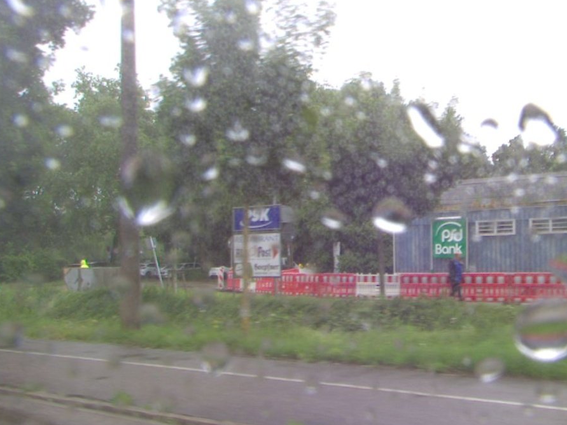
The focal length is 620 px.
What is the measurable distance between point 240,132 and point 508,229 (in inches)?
933

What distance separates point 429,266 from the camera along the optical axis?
3424 centimetres

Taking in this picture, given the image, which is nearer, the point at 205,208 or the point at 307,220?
the point at 205,208

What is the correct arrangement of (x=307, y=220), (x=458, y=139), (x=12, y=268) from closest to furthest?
1. (x=458, y=139)
2. (x=307, y=220)
3. (x=12, y=268)

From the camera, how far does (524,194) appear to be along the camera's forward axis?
32937 mm

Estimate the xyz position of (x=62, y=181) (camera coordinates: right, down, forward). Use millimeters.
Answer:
(-21943, -2890, 68220)

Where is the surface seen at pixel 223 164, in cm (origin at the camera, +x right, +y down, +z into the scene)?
(-96, -76, 1088)

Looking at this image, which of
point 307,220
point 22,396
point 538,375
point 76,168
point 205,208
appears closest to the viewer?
point 538,375

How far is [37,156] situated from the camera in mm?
18440

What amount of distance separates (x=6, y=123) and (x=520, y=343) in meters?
14.4

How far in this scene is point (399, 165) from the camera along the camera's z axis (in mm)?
17619

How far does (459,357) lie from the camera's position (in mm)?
8214

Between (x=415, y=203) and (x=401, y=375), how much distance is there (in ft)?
32.1

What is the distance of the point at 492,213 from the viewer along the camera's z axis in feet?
105

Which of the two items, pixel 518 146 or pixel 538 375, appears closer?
pixel 538 375

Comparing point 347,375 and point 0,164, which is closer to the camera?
point 347,375

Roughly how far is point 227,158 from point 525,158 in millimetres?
65517

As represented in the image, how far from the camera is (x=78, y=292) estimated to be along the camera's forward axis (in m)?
26.2

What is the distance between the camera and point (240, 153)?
36.5ft

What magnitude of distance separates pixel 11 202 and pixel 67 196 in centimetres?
5022

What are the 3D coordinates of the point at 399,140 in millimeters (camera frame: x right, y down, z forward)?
(3435, -2035, 18225)

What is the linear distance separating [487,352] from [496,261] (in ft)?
81.3

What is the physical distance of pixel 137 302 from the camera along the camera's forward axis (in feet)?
43.5
